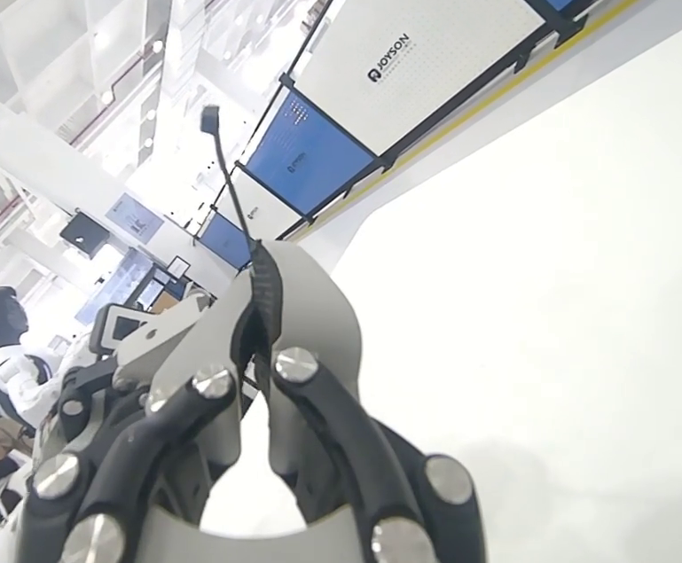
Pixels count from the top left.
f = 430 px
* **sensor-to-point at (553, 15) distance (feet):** 7
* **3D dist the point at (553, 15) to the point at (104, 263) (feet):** 20
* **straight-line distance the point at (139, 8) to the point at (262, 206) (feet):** 16
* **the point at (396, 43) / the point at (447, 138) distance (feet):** 2
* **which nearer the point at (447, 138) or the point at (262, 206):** point at (447, 138)
